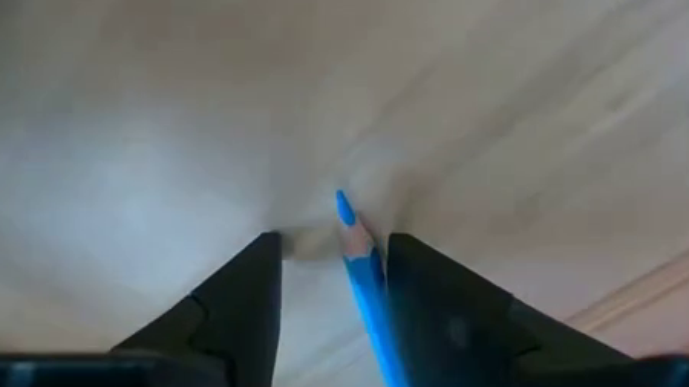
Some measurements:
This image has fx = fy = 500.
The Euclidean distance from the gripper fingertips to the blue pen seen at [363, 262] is 0.5 centimetres.
